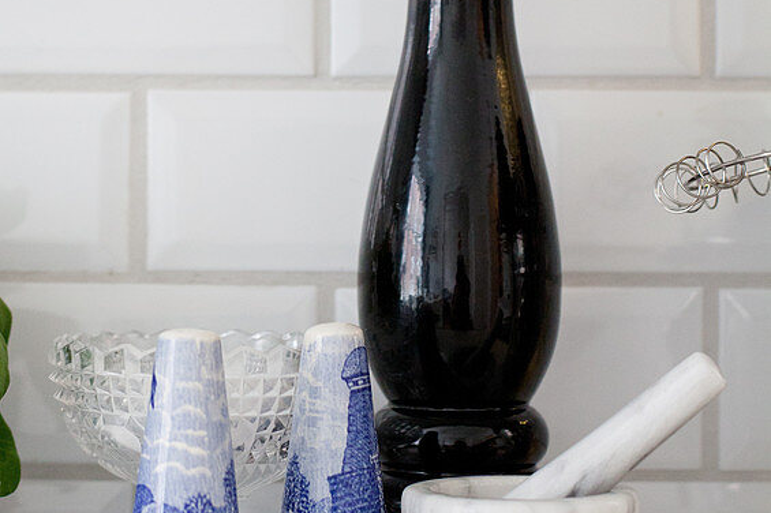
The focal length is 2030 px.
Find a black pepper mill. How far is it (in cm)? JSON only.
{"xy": [457, 74], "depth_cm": 90.9}
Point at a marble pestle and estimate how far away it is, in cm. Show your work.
Position in the image: (627, 434)
Endpoints: (508, 497), (717, 369)
Size in the image = sqrt((717 - 508)^2 + (497 - 369)^2) = 245 px
Physical size: about 10.0 cm
Depth = focal length * physical size / size in the image = 2030 * 10.0 / 245 = 82.9 cm
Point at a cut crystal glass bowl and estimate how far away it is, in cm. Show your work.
Position in the image: (126, 385)
Endpoints: (56, 388), (291, 405)
Size in the image = sqrt((291 - 56)^2 + (405 - 388)^2) = 236 px
Physical size: about 10.5 cm
Depth = focal length * physical size / size in the image = 2030 * 10.5 / 236 = 90.3 cm
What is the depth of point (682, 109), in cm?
103.9
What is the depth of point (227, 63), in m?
1.045
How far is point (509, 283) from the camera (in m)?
0.895
